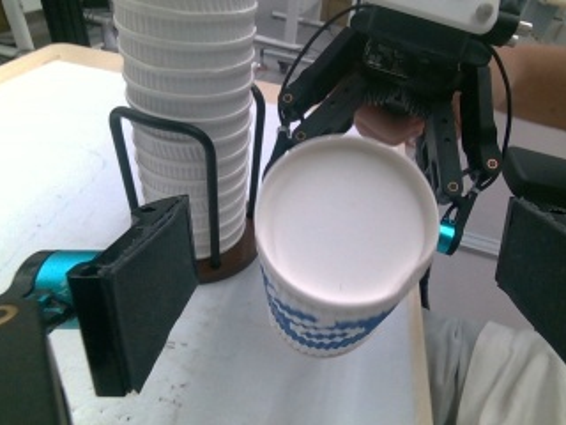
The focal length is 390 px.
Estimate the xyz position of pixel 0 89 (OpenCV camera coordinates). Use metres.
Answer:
(-0.343, -0.150, 0.493)

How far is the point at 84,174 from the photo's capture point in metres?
0.38

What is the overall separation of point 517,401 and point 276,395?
210 mm

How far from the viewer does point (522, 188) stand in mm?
365

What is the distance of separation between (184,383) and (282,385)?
6.0 cm

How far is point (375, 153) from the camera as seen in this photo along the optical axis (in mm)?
126

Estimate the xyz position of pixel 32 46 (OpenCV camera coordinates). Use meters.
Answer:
(-1.239, -0.823, 1.992)

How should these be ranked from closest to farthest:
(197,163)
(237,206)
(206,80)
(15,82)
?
(206,80)
(197,163)
(237,206)
(15,82)

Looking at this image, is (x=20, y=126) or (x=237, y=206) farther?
(x=20, y=126)

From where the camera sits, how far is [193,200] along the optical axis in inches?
10.37

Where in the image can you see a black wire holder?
(229,257)

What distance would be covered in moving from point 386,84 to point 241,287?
182mm

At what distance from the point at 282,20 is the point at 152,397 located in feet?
11.15

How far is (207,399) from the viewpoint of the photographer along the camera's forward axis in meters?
0.23

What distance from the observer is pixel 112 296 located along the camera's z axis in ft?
0.22

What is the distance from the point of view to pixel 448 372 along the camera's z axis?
0.34m

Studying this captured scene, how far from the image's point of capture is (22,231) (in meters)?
0.32
